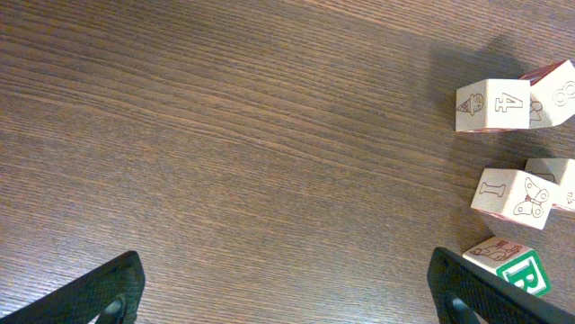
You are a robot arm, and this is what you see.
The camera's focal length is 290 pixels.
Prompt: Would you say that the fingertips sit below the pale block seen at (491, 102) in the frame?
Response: Yes.

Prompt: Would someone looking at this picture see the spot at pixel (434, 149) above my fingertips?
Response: Yes.

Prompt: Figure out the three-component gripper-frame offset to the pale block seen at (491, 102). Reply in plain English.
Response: 4.9 inches right, 1.1 inches up and 4.2 inches forward to reach the pale block seen at (491, 102).

